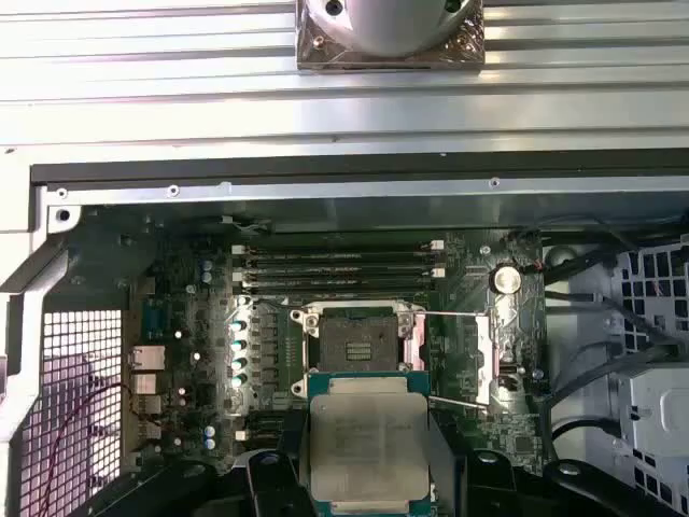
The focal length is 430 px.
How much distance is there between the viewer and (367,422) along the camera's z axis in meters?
0.154

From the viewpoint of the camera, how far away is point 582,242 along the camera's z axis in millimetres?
340

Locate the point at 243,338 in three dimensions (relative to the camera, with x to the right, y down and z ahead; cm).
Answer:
(-7.4, 5.7, 32.5)

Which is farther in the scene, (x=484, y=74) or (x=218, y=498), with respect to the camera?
(x=484, y=74)

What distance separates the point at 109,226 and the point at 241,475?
0.581ft

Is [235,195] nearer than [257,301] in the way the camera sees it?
Yes

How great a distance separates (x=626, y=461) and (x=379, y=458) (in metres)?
0.279

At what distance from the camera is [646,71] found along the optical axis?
1.178 feet

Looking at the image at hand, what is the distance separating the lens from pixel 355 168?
0.182m

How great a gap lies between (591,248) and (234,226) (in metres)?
0.280

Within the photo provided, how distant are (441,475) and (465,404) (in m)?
0.206

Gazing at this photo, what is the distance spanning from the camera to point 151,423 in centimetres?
30.8

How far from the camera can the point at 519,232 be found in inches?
12.80

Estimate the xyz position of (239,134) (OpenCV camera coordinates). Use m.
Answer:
(-0.088, -0.111, 0.365)

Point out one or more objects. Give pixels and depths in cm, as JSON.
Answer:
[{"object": "cpu", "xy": [368, 446], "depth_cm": 15.4}]

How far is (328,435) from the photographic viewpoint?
15.4 centimetres

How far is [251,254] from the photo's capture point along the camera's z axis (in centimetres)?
32.4

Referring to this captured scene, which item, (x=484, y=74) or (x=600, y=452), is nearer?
(x=600, y=452)
